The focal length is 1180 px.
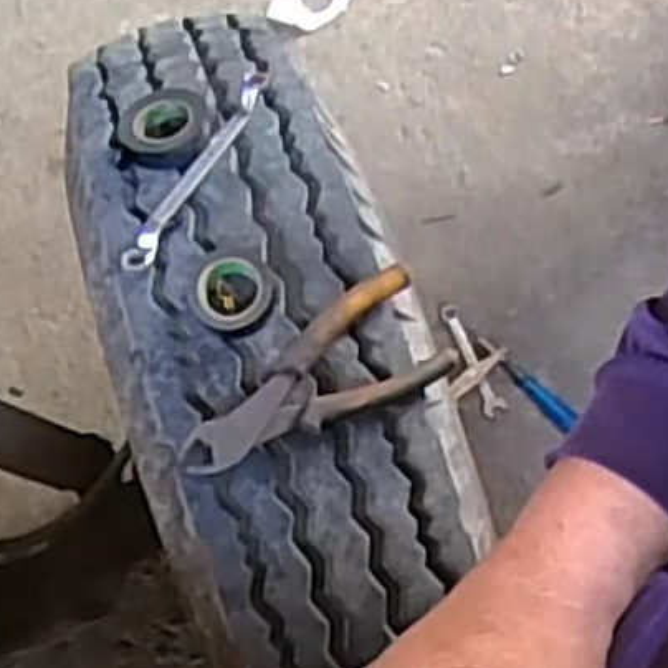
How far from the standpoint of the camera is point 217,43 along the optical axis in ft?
2.74

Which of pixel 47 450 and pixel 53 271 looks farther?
pixel 53 271

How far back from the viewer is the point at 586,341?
1.45 m

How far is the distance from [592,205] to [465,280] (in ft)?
0.66

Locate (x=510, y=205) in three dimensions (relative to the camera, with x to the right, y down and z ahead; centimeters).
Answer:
(23.1, -16.7, 154.4)

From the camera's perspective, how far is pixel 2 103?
1.62 m

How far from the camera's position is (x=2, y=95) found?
5.318 feet

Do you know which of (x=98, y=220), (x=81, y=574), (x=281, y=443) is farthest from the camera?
(x=81, y=574)

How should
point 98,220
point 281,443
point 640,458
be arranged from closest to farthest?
point 640,458
point 281,443
point 98,220

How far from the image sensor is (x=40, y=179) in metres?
1.58

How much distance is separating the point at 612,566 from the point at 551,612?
0.03 meters

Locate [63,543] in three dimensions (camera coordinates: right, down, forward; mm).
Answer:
(-254, 197, 1114)

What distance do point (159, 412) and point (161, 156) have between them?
6.39 inches

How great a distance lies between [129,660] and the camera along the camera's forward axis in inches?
52.03

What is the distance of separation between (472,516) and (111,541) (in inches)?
19.82

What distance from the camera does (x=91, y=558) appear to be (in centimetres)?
112.2

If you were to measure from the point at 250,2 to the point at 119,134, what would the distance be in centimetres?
102.9

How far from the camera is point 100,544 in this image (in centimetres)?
112.5

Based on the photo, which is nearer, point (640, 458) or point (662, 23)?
point (640, 458)

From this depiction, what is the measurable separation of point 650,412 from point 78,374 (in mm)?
1147

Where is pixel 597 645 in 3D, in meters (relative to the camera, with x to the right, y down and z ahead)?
(0.083, 0.098, 0.363)

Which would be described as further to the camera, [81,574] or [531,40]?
[531,40]

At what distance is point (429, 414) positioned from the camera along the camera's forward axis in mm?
727
